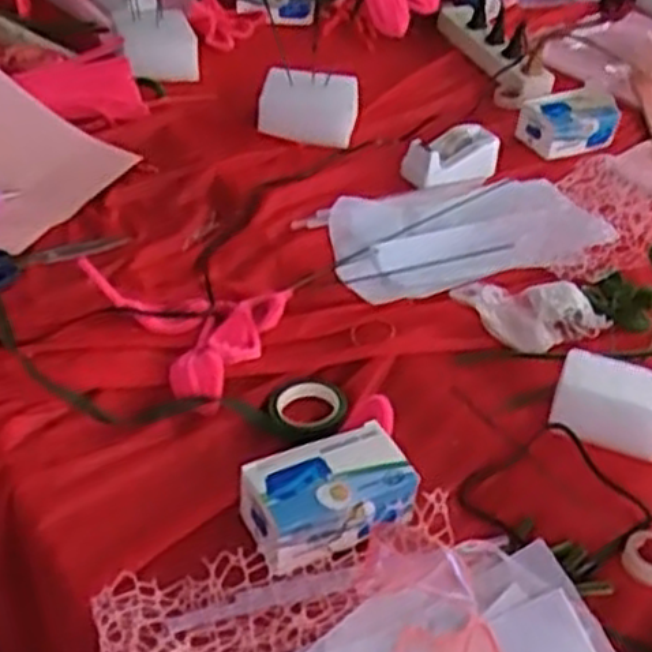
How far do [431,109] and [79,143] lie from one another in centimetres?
42.2

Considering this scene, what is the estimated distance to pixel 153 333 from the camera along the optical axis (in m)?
0.82

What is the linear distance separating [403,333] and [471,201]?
243 mm

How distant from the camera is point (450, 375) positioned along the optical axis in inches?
31.79

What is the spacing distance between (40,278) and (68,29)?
0.48m

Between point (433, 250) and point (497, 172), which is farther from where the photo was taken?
point (497, 172)

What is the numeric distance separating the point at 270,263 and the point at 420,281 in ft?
0.46

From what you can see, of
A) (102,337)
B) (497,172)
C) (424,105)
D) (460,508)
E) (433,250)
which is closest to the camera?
(460,508)

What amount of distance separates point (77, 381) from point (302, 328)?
0.617 ft

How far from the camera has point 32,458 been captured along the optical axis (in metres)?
0.71

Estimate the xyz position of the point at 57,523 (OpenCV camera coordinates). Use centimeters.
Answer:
(-17.7, 13.0, 67.3)

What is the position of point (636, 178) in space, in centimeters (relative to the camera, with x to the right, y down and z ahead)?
(32.1, -15.3, 99.8)

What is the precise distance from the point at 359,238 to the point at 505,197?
0.19 metres

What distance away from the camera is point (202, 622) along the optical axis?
0.62 meters

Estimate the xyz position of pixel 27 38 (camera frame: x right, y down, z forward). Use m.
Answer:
(-0.355, -0.343, 1.188)

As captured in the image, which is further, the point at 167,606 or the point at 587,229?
the point at 587,229

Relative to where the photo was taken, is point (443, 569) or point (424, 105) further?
point (424, 105)

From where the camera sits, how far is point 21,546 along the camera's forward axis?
0.67 m

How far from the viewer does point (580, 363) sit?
74.6 cm

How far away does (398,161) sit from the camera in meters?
1.05

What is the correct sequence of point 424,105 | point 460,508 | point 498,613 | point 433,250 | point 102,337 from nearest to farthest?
1. point 498,613
2. point 460,508
3. point 102,337
4. point 433,250
5. point 424,105

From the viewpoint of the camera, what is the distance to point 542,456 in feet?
2.41

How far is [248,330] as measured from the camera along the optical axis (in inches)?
32.73
